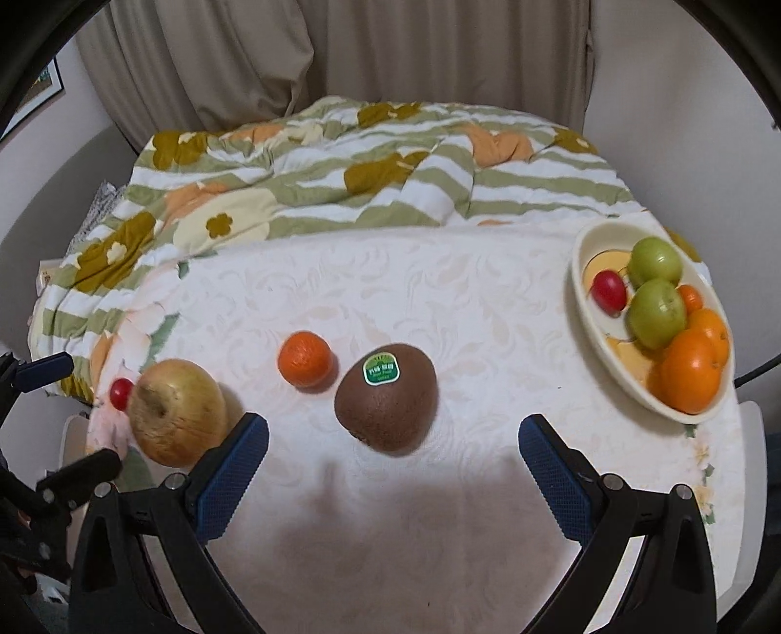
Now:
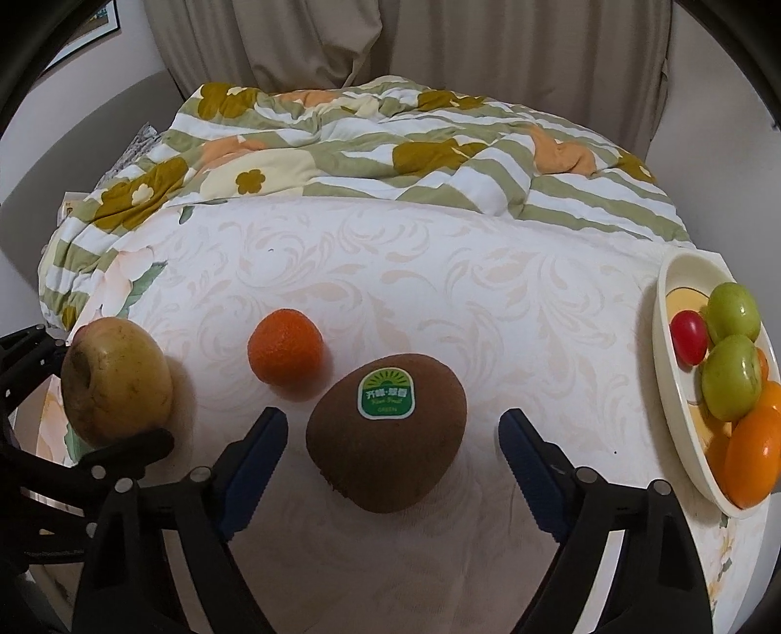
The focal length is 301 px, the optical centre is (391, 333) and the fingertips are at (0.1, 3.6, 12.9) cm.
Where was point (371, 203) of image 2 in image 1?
[339, 237]
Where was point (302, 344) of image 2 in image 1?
[318, 352]
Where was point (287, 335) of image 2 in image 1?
[307, 348]
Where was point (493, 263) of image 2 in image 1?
[440, 268]
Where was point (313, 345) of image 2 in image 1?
[324, 352]
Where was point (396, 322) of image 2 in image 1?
[377, 326]
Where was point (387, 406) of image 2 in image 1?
[383, 375]
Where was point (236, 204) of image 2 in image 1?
[227, 255]
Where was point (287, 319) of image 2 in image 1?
[304, 337]
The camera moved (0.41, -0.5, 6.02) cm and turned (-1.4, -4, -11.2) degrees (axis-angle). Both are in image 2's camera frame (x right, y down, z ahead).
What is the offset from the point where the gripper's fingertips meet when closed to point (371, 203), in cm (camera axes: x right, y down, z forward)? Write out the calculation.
Same point in image 1: (339, 237)
Lens distortion: too large to triangulate
Depth by eye ≈ 20.7 cm
Right of the camera ≈ -1.5 cm
Down from the camera ≈ -9.6 cm
From the fingertips = (right, down, depth) - fingertips = (-1.5, -9.6, 20.7) - (0.1, 3.6, 12.9) = (-1.6, -13.2, 7.8) cm
If I closed now, would that point be between the fingertips? no
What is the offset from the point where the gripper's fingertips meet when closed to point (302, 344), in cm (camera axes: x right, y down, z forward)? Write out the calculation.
Same point in image 1: (318, 352)
Lens distortion: small
With the camera's turn undone = (318, 352) rotated by (1.4, 4, 11.2) degrees = (338, 332)
Shift in x = 338 - 302 = 36 px
Pixels from centre = 338 - 391 = -53 px
Depth = (focal length · move right - pixels from centre · move ahead) / shift = (301 · 0.41 - (-53) · 6.02) / 36 = (123.41 - (-319.06)) / 36 = 442.47 / 36 = 12.3 cm
Right of the camera = (x - centre x) · depth / focal length = (302 - 391) · 12.3 / 301 = -3.6 cm
Down from the camera = (y - centre y) · depth / focal length = (344 - 333) · 12.3 / 301 = 0.4 cm
From the fingertips = (right, down, depth) - fingertips = (-3.6, 0.4, 12.3) - (0.1, 3.6, 12.9) = (-3.7, -3.2, -0.6) cm
If I closed now, would that point be between the fingertips? no
